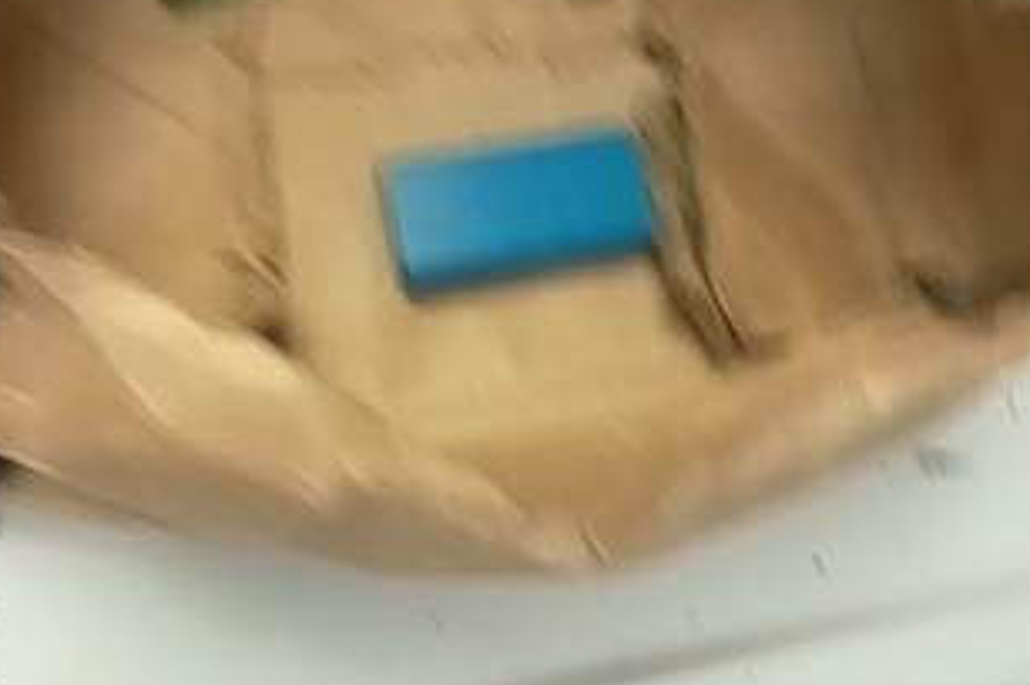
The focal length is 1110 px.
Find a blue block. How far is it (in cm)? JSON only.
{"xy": [491, 213], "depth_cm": 26.5}
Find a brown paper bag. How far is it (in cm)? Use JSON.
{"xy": [52, 206], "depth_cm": 27.4}
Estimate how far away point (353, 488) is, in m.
0.149
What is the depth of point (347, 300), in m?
0.274
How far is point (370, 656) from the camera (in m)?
0.267
